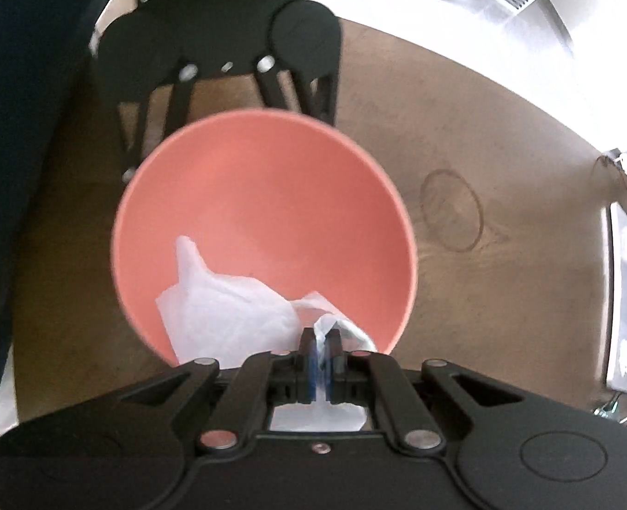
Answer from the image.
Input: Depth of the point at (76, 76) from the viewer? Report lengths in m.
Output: 0.212
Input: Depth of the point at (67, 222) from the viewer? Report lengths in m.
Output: 0.207
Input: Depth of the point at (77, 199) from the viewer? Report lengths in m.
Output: 0.212
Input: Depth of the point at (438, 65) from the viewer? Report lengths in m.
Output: 0.373
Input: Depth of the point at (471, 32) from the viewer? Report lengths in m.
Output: 1.706
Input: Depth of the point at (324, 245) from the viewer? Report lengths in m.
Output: 0.229
